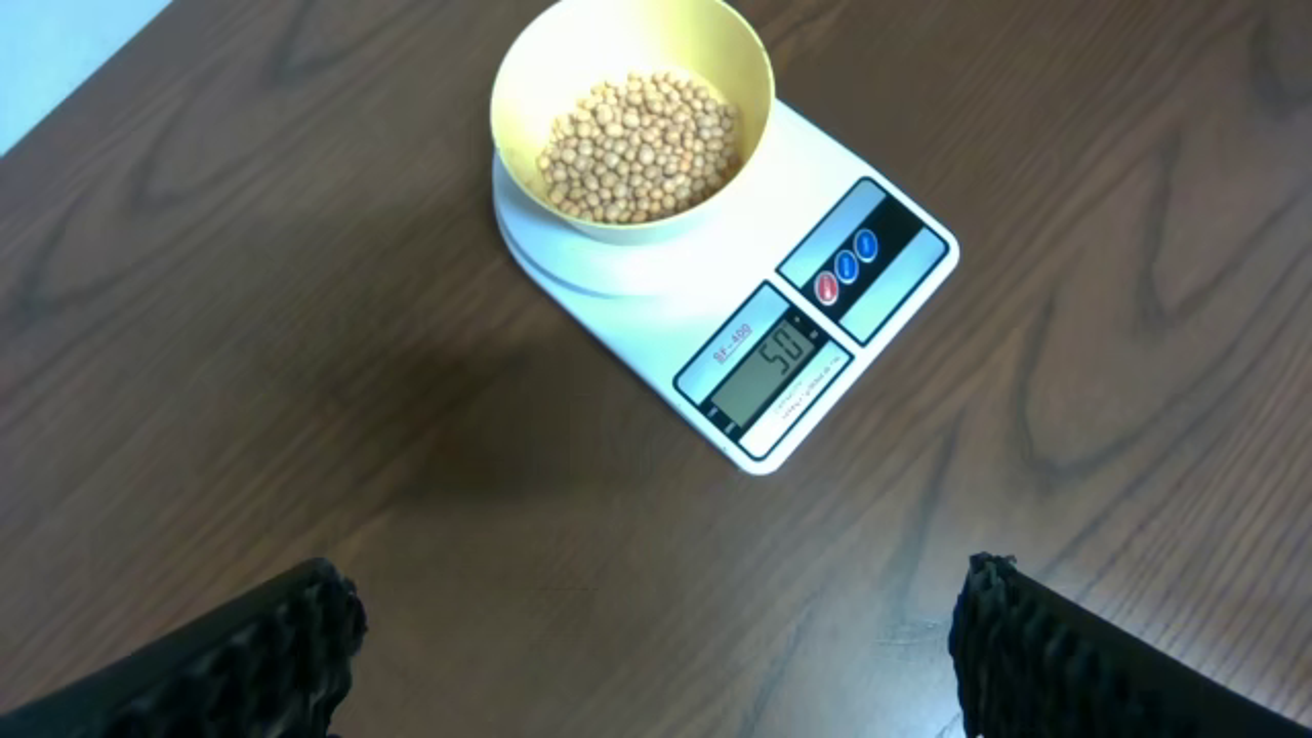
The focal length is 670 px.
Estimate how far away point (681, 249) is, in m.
0.303
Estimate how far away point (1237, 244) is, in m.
0.322
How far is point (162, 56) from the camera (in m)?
0.416
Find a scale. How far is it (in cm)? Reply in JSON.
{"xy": [900, 259], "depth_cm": 31.8}
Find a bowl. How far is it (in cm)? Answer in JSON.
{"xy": [630, 93], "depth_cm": 32.1}
